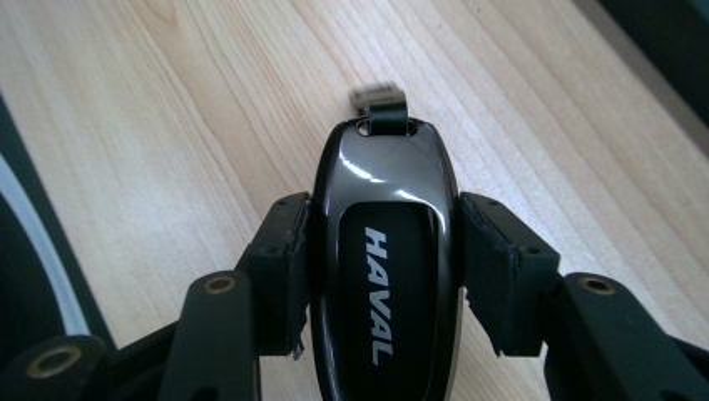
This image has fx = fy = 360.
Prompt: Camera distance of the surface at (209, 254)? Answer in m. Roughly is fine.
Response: 0.17

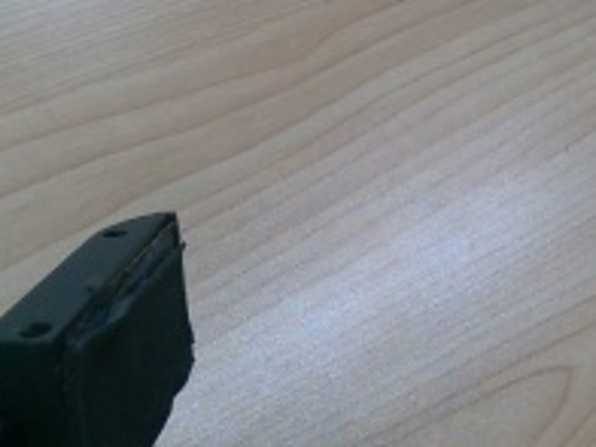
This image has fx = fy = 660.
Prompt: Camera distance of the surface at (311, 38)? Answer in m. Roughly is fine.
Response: 0.22

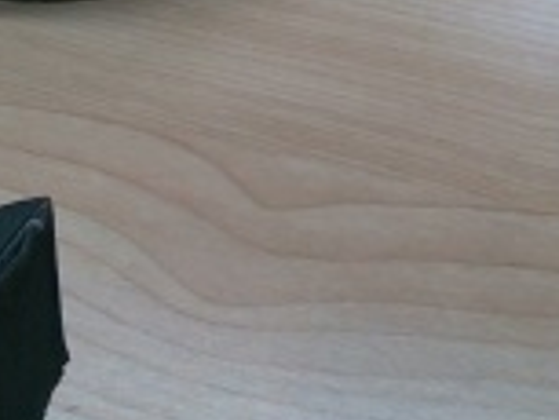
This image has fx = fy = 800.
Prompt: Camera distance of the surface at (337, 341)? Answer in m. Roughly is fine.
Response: 0.15

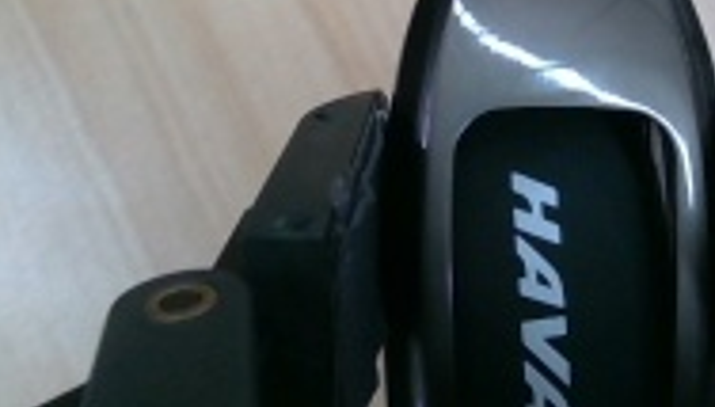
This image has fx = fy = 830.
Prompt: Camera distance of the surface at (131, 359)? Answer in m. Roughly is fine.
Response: 0.06

